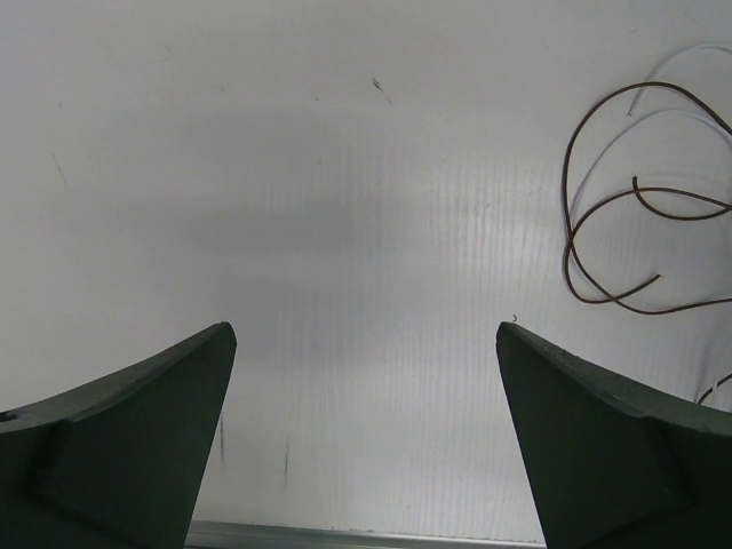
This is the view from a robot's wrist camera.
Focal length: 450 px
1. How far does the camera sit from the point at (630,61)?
231 mm, roughly.
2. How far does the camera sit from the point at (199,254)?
256 mm, roughly.
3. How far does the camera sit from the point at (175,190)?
250 mm, roughly.
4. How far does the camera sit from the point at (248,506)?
285 mm, roughly.
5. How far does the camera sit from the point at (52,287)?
263 mm, roughly.
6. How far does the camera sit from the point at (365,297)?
258 mm, roughly.
